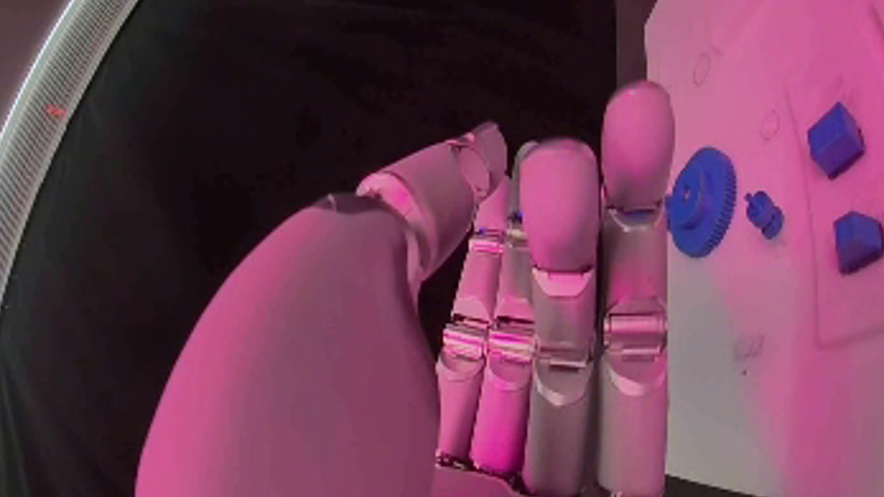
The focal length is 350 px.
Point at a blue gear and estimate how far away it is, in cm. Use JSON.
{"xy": [701, 205], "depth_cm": 15.8}
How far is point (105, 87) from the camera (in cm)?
88.3
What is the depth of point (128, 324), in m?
0.678
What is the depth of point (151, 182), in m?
0.756
